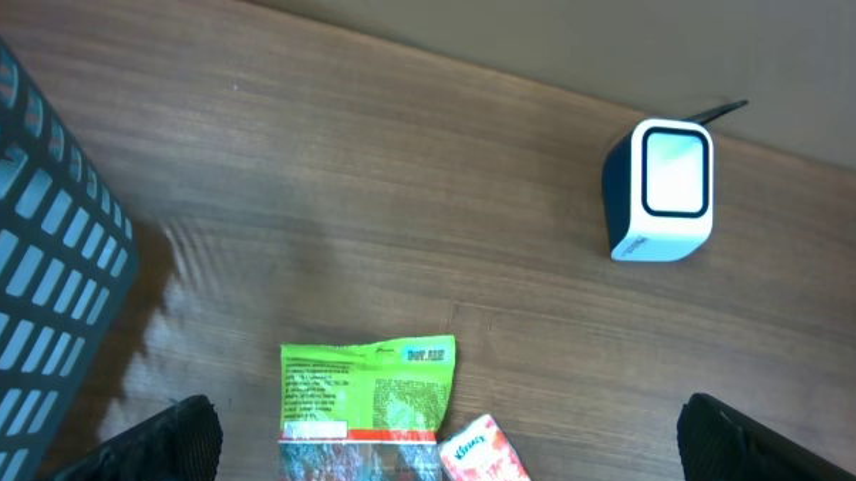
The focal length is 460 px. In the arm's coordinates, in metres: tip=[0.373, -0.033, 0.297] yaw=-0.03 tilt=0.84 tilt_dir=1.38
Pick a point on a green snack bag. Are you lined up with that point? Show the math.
Green snack bag: pixel (367, 392)
Going straight down, the gripper lands at: (378, 431)
Gap right in the image ≈ -0.011 m
Gap up in the image ≈ 0.029 m
Image right, in the arm's axes = (cos(yaw), sin(yaw)) = (cos(-0.03), sin(-0.03)) = (1.000, -0.030)
Image up, in the arm's axes = (-sin(yaw), cos(yaw)) = (0.030, 1.000)
Move = gap right × image right + gap up × image up = -0.011 × (1.000, -0.030) + 0.029 × (0.030, 1.000) = (-0.010, 0.029) m
Target = tip + move = (0.373, -0.033) + (-0.010, 0.029) = (0.363, -0.004) m
Length of the move = √((-0.010)² + 0.029²) = 0.031 m
Lined up (within 0.02 m)? 0.031 ≥ 0.02, so no
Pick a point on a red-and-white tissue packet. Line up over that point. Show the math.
Red-and-white tissue packet: pixel (481, 461)
Going straight down, the gripper lands at: (378, 431)
Gap right in the image ≈ 0.080 m
Gap up in the image ≈ -0.021 m
Image right, in the arm's axes = (cos(yaw), sin(yaw)) = (cos(-0.03), sin(-0.03)) = (1.000, -0.030)
Image up, in the arm's axes = (-sin(yaw), cos(yaw)) = (0.030, 1.000)
Move = gap right × image right + gap up × image up = 0.080 × (1.000, -0.030) + (-0.021) × (0.030, 1.000) = (0.079, -0.023) m
Target = tip + move = (0.373, -0.033) + (0.079, -0.023) = (0.452, -0.056) m
Length of the move = √(0.079² + (-0.023)²) = 0.082 m
Lined up before moving (within 0.02 m)? 0.082 ≥ 0.02, so no
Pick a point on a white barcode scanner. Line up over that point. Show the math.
White barcode scanner: pixel (657, 168)
Going straight down, the gripper lands at: (378, 431)
Gap right in the image ≈ 0.239 m
Gap up in the image ≈ 0.231 m
Image right, in the arm's axes = (cos(yaw), sin(yaw)) = (cos(-0.03), sin(-0.03)) = (1.000, -0.030)
Image up, in the arm's axes = (-sin(yaw), cos(yaw)) = (0.030, 1.000)
Move = gap right × image right + gap up × image up = 0.239 × (1.000, -0.030) + 0.231 × (0.030, 1.000) = (0.246, 0.224) m
Target = tip + move = (0.373, -0.033) + (0.246, 0.224) = (0.619, 0.191) m
Length of the move = √(0.246² + 0.224²) = 0.333 m
Lined up before moving (within 0.02 m)? 0.333 ≥ 0.02, so no
